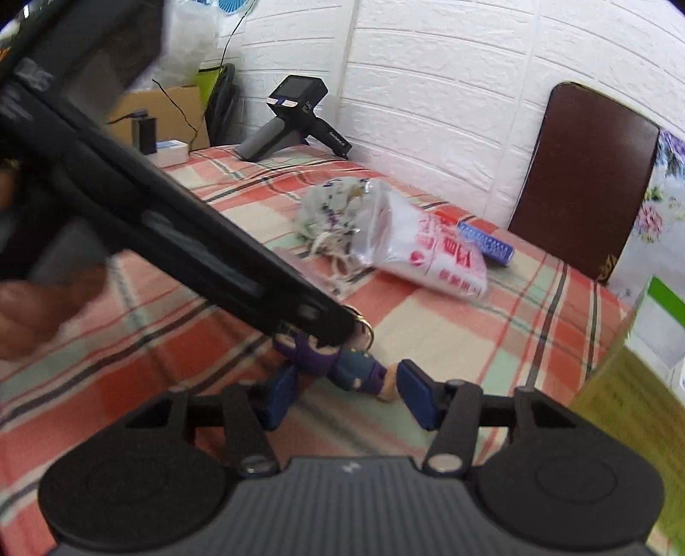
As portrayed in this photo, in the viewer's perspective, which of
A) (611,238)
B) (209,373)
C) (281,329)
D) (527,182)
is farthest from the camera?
(527,182)

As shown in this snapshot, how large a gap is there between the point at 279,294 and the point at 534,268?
33.3cm

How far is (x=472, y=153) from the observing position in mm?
426

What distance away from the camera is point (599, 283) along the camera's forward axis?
349 millimetres

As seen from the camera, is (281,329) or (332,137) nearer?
(281,329)

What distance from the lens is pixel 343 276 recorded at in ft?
0.790

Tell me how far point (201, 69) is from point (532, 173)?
0.852m

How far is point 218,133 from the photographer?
0.658m

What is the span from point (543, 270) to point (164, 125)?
694mm

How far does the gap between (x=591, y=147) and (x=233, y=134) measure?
31.91 inches

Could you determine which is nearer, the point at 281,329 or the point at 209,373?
the point at 281,329

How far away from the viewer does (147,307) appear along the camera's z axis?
18.0 centimetres

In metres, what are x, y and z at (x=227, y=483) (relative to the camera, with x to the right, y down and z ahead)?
(-0.022, 0.034, 0.047)

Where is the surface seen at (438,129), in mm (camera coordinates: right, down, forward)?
(142, -263, 443)

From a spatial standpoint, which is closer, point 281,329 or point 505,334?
point 281,329

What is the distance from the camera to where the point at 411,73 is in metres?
0.423

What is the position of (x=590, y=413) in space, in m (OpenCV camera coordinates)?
(0.143, 0.070, 0.139)

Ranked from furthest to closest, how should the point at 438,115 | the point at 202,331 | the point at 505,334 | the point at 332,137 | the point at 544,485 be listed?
the point at 332,137 > the point at 438,115 > the point at 505,334 > the point at 202,331 > the point at 544,485

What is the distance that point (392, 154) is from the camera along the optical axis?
51.0 centimetres

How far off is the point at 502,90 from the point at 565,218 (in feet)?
0.674

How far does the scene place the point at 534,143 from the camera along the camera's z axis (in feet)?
1.172

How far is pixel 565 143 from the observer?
31.8 centimetres

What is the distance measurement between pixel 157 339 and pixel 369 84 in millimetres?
532
